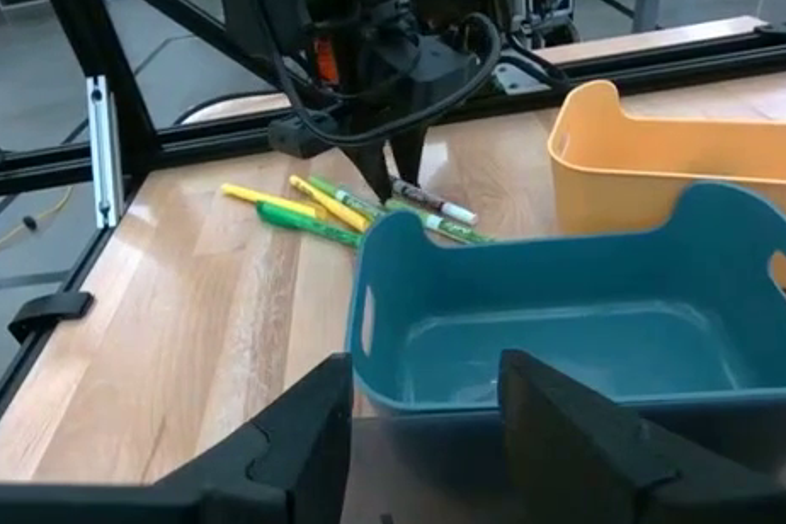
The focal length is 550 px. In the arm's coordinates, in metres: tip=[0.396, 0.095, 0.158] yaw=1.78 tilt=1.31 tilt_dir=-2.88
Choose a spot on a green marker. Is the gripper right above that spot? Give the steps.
Green marker: at (276, 216)
Where the gripper would land: below the picture
Gap right in the picture ≈ -0.118 m
Gap up in the picture ≈ 0.331 m
Picture right, in the arm's axes = (cos(yaw), sin(yaw)) = (cos(1.78), sin(1.78)) = (-0.208, 0.978)
Picture up, in the arm's axes = (-sin(yaw), cos(yaw)) = (-0.978, -0.208)
Move = gap right × picture right + gap up × picture up = -0.118 × (-0.208, 0.978) + 0.331 × (-0.978, -0.208) = (-0.299, -0.184) m
Target = tip + move = (0.396, 0.095) + (-0.299, -0.184) = (0.097, -0.089) m
Length of the move = √((-0.299)² + (-0.184)²) = 0.351 m
Lined up (within 0.02 m)? 0.351 ≥ 0.02, so no
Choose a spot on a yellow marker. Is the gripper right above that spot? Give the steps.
Yellow marker: at (334, 206)
Where the gripper would land: below the picture
Gap right in the picture ≈ -0.067 m
Gap up in the picture ≈ 0.333 m
Picture right, in the arm's axes = (cos(yaw), sin(yaw)) = (cos(1.78), sin(1.78)) = (-0.208, 0.978)
Picture up, in the arm's axes = (-sin(yaw), cos(yaw)) = (-0.978, -0.208)
Move = gap right × picture right + gap up × picture up = -0.067 × (-0.208, 0.978) + 0.333 × (-0.978, -0.208) = (-0.312, -0.135) m
Target = tip + move = (0.396, 0.095) + (-0.312, -0.135) = (0.084, -0.040) m
Length of the move = √((-0.312)² + (-0.135)²) = 0.340 m
Lined up (within 0.02 m)? 0.340 ≥ 0.02, so no
